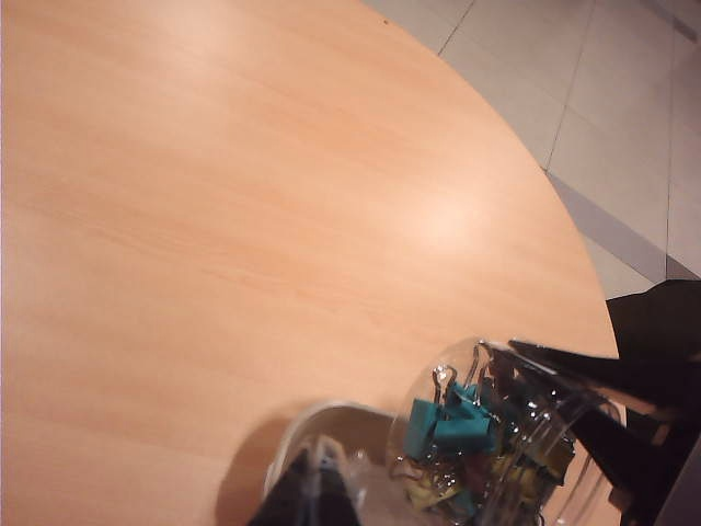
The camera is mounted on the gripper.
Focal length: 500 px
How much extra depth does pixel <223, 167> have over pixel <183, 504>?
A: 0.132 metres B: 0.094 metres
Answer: A
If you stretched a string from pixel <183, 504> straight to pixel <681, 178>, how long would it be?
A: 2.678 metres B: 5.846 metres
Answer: A
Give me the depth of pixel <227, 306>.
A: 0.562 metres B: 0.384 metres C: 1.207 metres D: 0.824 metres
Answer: B
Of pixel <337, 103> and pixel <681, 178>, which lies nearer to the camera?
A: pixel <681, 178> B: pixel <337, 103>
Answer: B
